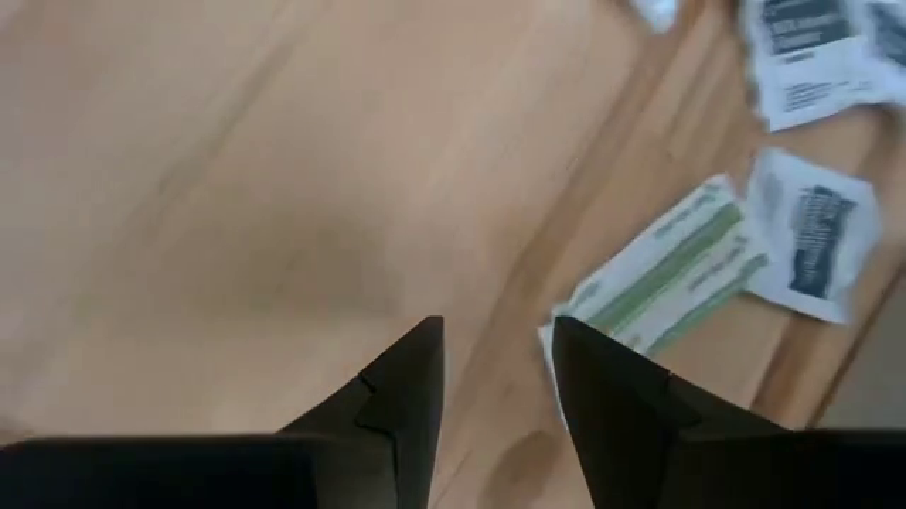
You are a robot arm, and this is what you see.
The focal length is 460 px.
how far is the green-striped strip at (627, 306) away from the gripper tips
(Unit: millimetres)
roughly 46 millimeters
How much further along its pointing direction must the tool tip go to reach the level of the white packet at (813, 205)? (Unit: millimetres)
Looks like 59 millimeters.
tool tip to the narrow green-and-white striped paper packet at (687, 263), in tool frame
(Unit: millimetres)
59 millimeters right, 3 millimeters up and 35 millimeters forward.
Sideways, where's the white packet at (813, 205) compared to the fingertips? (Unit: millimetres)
Approximately 112 millimeters right.
